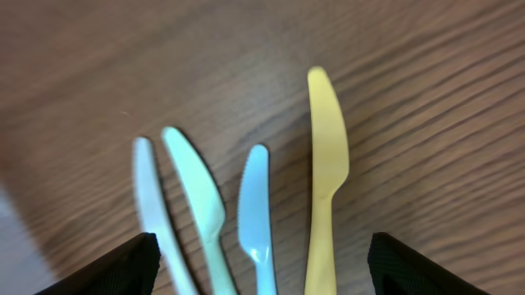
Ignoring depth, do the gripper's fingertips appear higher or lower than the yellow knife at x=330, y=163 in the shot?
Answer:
In the shot, the gripper's fingertips appear lower than the yellow knife at x=330, y=163.
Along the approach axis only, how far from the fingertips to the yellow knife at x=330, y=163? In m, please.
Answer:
The yellow knife at x=330, y=163 is 0.082 m ahead.
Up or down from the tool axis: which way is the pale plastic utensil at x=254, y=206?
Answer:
Move down.
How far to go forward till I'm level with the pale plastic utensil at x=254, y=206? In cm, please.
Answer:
Roughly 7.6 cm ahead of the tips.
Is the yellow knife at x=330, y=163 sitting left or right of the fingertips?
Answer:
Right, as far as I can tell.
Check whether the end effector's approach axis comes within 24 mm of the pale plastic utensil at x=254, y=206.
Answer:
no
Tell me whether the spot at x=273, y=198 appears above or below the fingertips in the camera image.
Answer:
The spot at x=273, y=198 appears above the fingertips in the camera image.
